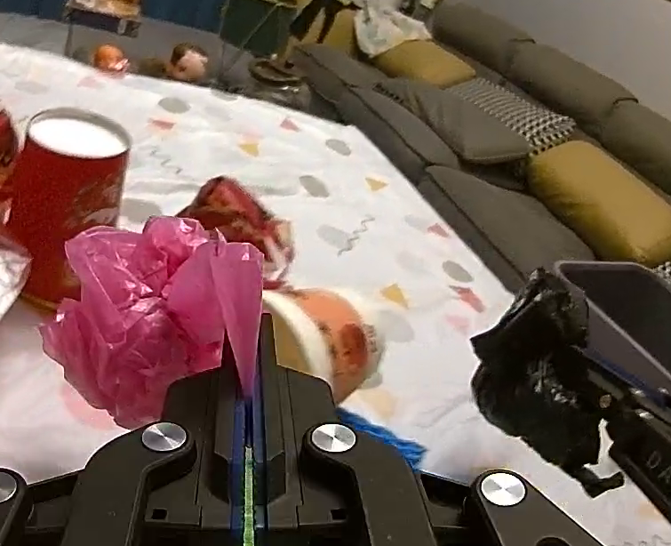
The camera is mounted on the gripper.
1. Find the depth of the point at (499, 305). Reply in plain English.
456 millimetres, roughly.
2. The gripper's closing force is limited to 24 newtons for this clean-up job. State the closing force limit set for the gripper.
The gripper's closing force is limited to 24 newtons.
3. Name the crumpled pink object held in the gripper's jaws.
a plastic bag
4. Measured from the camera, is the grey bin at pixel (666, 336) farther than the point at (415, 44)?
No.
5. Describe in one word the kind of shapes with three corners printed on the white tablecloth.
Triangles
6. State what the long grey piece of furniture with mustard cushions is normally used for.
It is normally used for sitting or lounging on.
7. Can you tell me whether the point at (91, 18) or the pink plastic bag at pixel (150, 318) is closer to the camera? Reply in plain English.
Closer: the pink plastic bag at pixel (150, 318)
